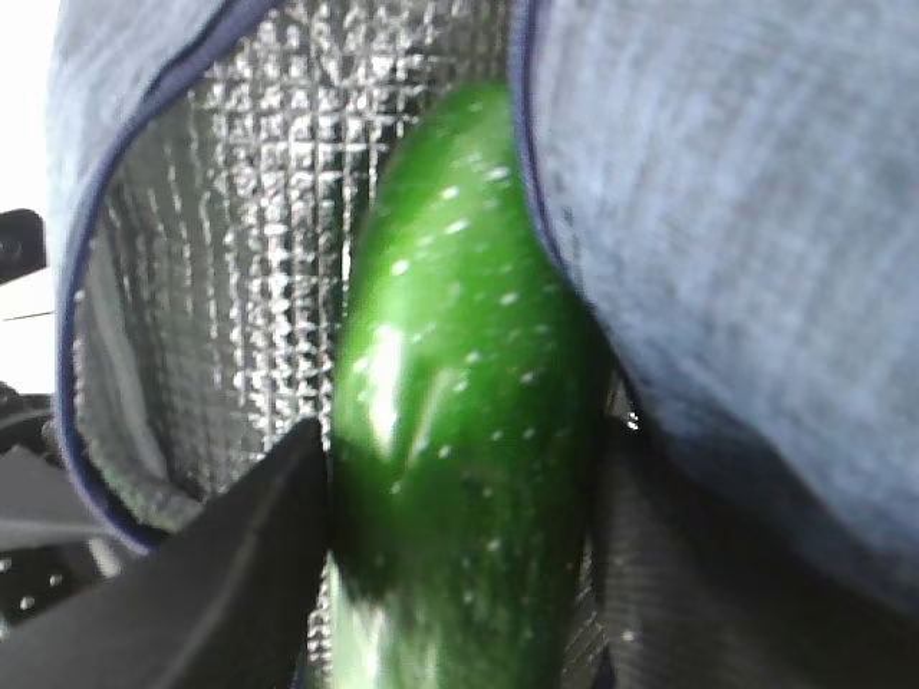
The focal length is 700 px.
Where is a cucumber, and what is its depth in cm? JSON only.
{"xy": [465, 416], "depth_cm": 9.4}
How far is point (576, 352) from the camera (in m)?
0.098
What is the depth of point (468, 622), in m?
0.100
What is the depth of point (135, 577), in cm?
7.4
